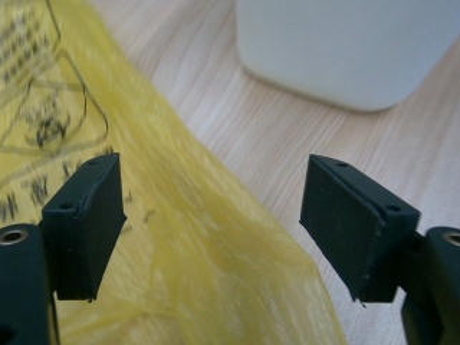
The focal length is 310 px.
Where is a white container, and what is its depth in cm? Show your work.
Position in the image: (352, 52)
Opposite edges: (240, 55), (442, 55)
Apparent size = 442 - 240 = 202 px
Actual size ≈ 13.4 cm
Distance from the camera = focal length × actual size / apparent size = 310 × 13.4 / 202 = 20.6 cm
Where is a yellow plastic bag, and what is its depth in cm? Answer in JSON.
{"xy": [17, 97], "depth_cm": 22.3}
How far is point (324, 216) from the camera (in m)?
0.096
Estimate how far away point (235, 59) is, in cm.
22.3
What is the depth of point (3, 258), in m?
0.064
